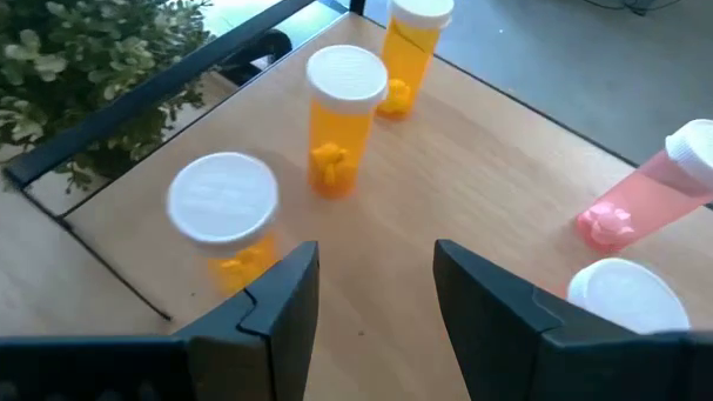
**so is the white cap at x=617, y=289 left of the tool tip or what**
no

**Does the hand's line of travel pass the white-capped light pink medicine bottle at x=666, y=188 at a distance of 4.3 cm or less?**
no

**sideways move needed to align with the black frame rail at x=32, y=165, in centimetres?**
left: 11.4 cm

**How much more forward travel do the fingers need to be level with the black frame rail at x=32, y=165, in centimetres?**
2.3 cm

**In the wrist camera's image, what's the vertical gap between the black frame rail at x=32, y=165 and the gripper's pointing direction, in centimetres?**
up: 2.0 cm

**Relative to the gripper, how far over to the left or right is the orange bottle at x=345, y=72, in centimetres?**
left: 1.1 cm

